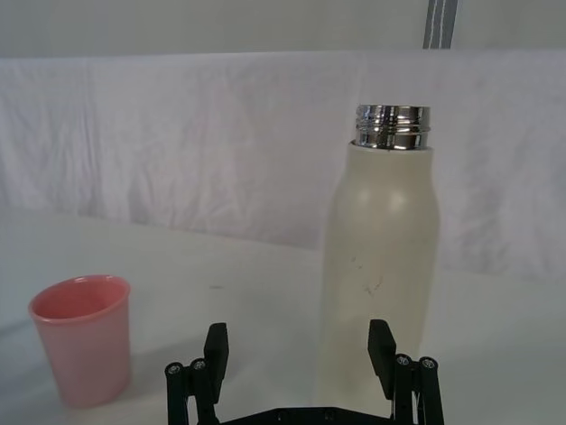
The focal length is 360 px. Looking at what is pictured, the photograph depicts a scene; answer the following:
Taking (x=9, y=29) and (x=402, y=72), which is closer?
(x=402, y=72)

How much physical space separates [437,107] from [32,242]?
68.1cm

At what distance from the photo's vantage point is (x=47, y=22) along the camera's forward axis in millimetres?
947

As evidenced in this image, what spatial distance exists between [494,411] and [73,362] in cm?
31.8

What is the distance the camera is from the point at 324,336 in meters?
0.233

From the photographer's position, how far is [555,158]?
0.491 metres

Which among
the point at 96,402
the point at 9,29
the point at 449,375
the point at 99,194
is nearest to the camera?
the point at 96,402

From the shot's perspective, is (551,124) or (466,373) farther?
(551,124)

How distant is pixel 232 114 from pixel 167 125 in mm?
136

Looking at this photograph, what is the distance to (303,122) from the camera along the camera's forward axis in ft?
1.914

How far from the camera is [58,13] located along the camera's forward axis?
93.0cm

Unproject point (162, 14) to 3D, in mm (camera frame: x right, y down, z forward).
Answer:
(-287, -469, 845)

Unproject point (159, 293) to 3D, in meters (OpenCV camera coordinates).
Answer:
(-0.152, 0.100, 0.437)

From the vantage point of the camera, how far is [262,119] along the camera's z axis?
60.4cm

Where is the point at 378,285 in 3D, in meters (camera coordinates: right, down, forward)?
(0.053, 0.041, 0.197)

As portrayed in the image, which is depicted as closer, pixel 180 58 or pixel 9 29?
pixel 180 58

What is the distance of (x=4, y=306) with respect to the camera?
40.3 centimetres

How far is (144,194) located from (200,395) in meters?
0.638

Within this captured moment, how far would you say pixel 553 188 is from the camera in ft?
1.643

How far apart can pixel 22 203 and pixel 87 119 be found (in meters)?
0.298

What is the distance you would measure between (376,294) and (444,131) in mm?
412

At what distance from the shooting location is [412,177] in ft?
0.618

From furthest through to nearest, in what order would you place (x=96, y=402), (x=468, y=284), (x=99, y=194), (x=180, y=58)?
(x=99, y=194) > (x=180, y=58) > (x=468, y=284) > (x=96, y=402)
